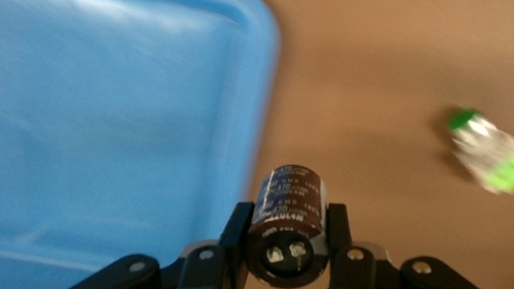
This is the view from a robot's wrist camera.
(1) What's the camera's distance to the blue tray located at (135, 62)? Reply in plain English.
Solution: The camera is separated from the blue tray located at (135, 62) by 271 mm.
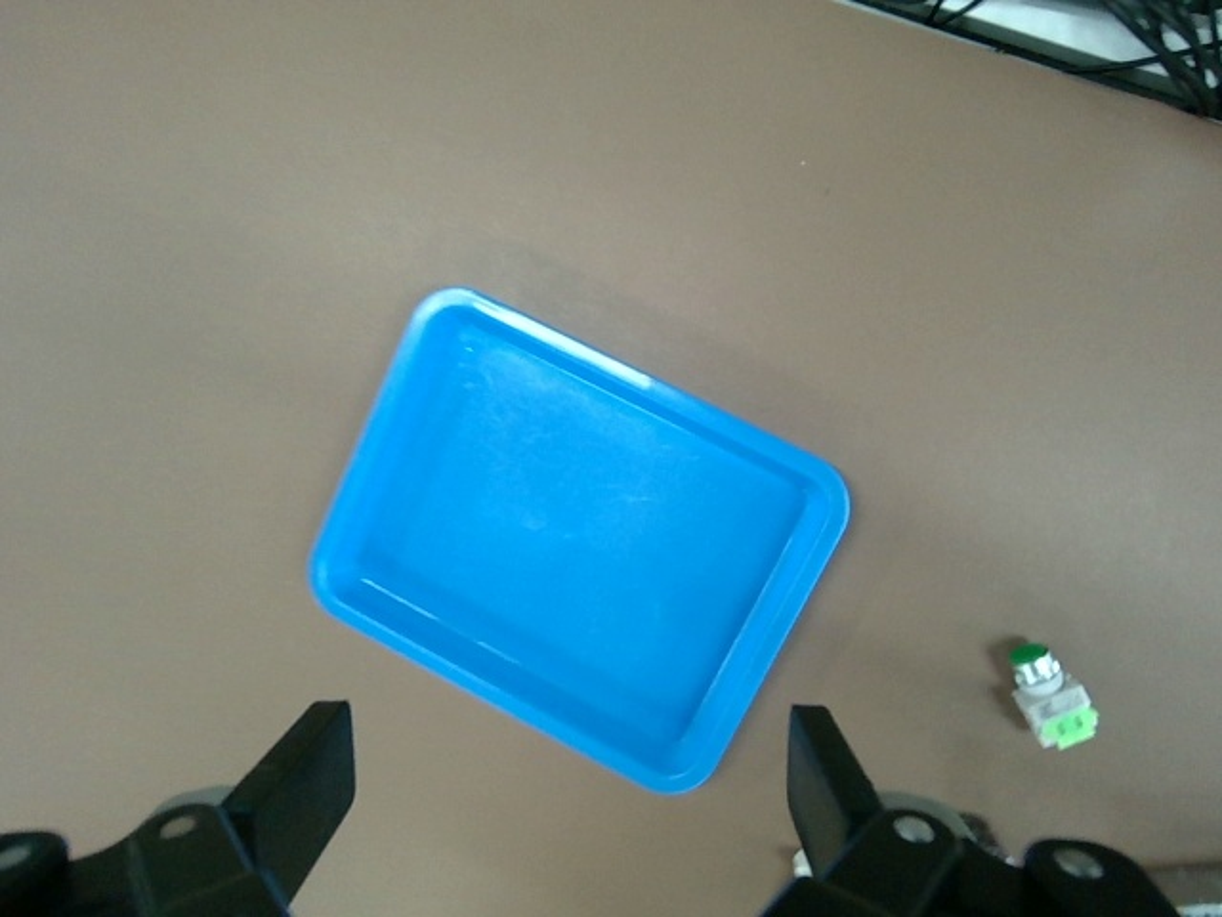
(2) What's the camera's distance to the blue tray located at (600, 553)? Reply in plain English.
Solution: The camera is separated from the blue tray located at (600, 553) by 545 mm.
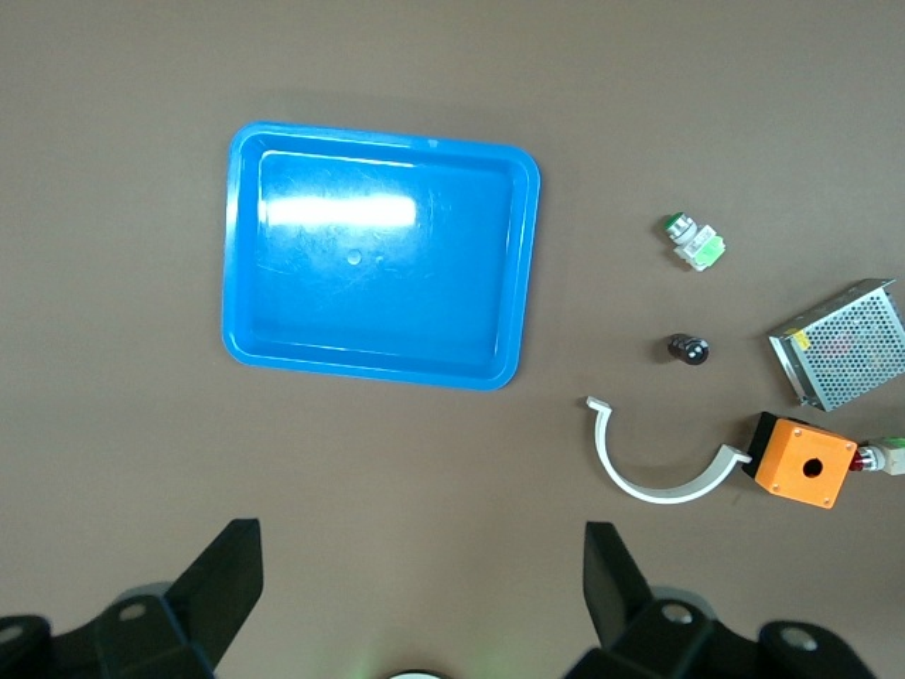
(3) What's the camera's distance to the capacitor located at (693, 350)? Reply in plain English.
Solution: The camera is separated from the capacitor located at (693, 350) by 580 mm.
